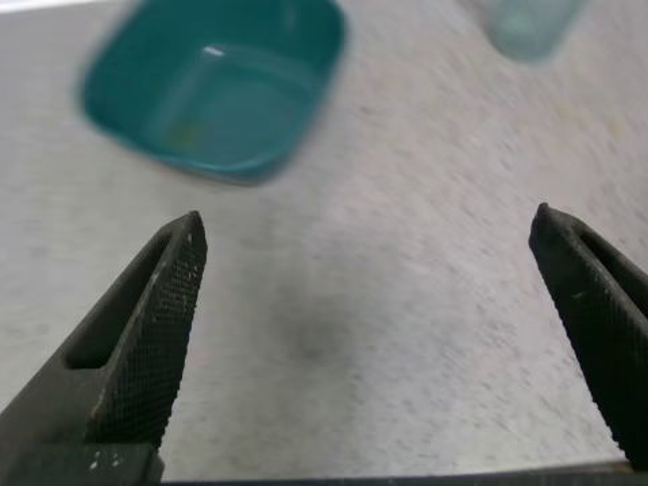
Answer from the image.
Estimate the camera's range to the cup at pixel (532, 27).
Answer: About 0.446 metres.
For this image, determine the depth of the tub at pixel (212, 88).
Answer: 0.468 metres from the camera.
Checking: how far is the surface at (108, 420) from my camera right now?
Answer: About 0.069 metres.
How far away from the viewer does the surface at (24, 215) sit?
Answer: About 0.431 metres from the camera.
